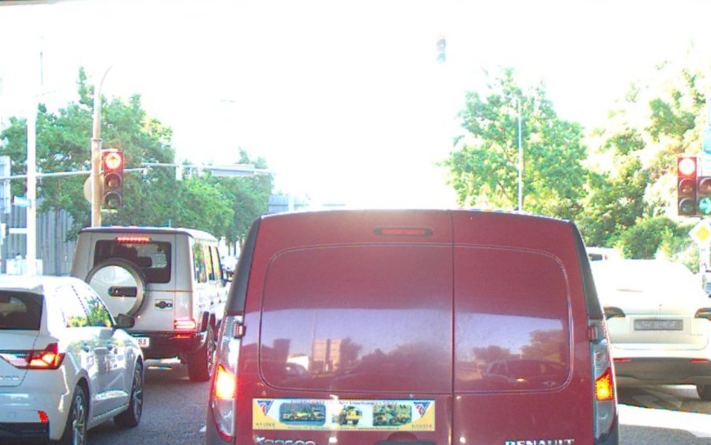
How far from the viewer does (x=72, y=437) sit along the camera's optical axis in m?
9.98

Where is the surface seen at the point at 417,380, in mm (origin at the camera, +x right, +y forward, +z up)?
(238, 5034, -576)

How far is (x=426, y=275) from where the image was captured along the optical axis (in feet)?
16.7

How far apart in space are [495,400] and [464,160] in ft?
228

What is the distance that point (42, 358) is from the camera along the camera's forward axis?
32.5 feet

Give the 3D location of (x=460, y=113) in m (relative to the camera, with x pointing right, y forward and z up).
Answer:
(6.14, 76.40, 6.03)

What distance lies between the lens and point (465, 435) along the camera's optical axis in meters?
5.04

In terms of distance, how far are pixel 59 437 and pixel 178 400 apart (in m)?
5.48

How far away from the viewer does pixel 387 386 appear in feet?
16.5

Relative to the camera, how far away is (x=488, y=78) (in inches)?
2985

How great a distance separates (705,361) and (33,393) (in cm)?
807

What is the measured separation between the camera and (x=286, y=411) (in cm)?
508

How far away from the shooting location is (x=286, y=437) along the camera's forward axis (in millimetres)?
5068

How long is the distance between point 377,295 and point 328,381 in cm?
37

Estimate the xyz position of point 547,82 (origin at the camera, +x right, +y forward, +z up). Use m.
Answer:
(10.45, 71.75, 7.25)

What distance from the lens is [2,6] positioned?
20.3 m

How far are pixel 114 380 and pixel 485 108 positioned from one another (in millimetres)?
63143

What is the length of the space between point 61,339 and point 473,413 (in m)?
5.69
